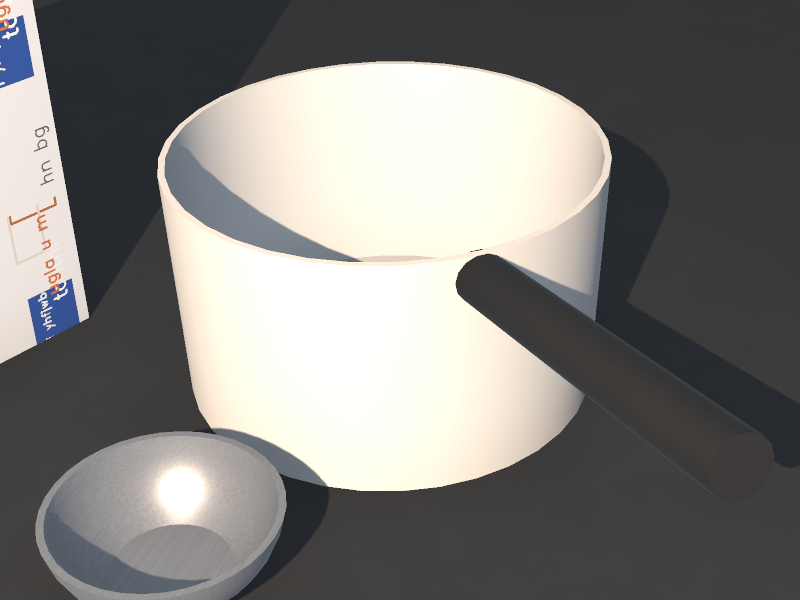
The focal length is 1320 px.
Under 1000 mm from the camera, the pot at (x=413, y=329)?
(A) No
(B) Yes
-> (B) Yes
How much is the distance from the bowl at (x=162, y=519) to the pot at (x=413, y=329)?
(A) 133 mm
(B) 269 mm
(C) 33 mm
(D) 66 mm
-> (A) 133 mm
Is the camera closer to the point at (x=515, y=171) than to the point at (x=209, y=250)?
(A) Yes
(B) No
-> (B) No
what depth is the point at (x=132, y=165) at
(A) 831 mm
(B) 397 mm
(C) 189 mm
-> (A) 831 mm
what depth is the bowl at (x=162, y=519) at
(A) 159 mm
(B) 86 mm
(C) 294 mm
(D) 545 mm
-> (D) 545 mm
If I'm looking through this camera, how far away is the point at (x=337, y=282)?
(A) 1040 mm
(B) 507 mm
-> (B) 507 mm
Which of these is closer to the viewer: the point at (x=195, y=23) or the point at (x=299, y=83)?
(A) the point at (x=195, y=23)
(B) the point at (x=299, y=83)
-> (B) the point at (x=299, y=83)
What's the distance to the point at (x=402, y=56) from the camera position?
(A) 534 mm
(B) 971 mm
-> (B) 971 mm
